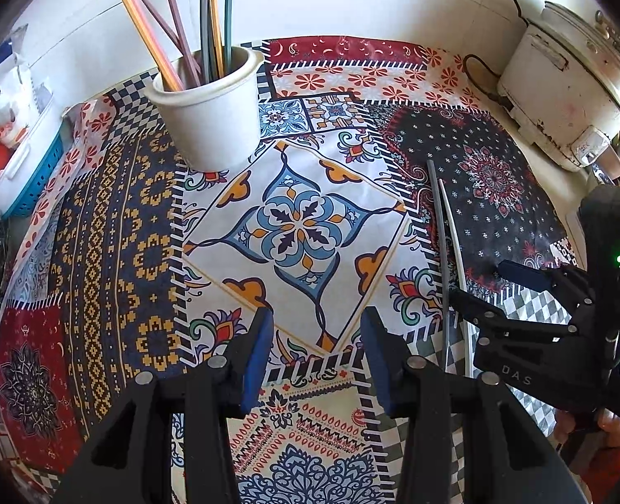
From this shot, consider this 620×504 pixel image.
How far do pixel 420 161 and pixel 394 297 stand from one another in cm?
14.7

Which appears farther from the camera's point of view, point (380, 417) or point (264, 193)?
point (264, 193)

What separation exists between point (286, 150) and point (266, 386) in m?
0.203

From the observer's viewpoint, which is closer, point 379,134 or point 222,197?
point 222,197

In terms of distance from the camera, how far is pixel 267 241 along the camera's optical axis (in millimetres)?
192

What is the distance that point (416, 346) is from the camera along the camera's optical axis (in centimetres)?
16.7

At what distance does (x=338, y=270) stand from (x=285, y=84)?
25.0 centimetres

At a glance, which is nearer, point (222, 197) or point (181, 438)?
point (181, 438)

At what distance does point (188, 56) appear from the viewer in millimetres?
150

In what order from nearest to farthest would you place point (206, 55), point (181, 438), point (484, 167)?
point (181, 438) → point (206, 55) → point (484, 167)

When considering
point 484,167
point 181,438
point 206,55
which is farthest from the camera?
point 484,167

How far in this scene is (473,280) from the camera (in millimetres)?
188

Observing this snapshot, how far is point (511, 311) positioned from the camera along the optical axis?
7.00 inches

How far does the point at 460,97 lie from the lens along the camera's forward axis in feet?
0.982

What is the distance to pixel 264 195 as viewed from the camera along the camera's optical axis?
208 millimetres

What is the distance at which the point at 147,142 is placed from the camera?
23.1cm

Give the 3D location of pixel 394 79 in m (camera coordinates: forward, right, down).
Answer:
(0.296, 0.123, -0.254)

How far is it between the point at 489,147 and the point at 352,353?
31.4cm

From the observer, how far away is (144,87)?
0.249 metres

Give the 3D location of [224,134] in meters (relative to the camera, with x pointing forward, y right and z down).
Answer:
(0.178, -0.069, -0.092)

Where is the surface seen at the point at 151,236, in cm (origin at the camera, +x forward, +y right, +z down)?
(18.9, -13.7, -1.3)

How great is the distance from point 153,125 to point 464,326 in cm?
39.3

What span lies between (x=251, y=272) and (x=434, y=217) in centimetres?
16.5
